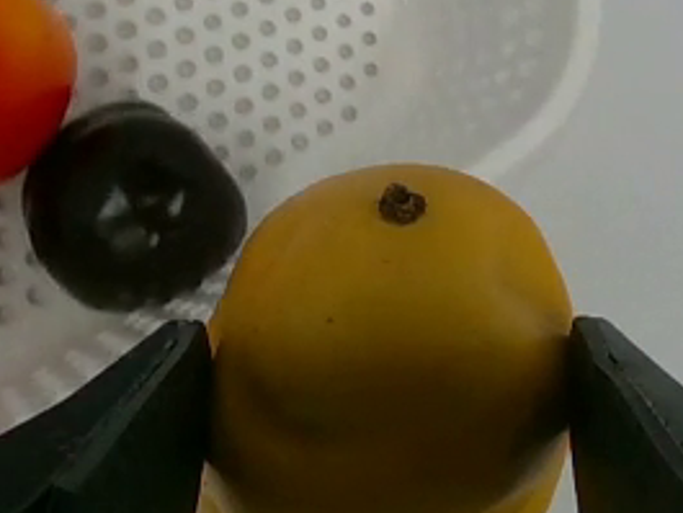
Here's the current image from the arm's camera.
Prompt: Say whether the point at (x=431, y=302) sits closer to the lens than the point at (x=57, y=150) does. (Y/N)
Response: Y

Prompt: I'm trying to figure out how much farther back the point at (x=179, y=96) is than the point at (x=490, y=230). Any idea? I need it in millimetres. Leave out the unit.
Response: 219

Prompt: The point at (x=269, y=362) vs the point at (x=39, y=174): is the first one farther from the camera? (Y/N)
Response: N

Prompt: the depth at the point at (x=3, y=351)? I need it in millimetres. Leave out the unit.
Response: 322

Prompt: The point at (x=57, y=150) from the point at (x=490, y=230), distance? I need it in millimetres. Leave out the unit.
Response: 189

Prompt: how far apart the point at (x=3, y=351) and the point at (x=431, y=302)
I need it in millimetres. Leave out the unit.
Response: 230

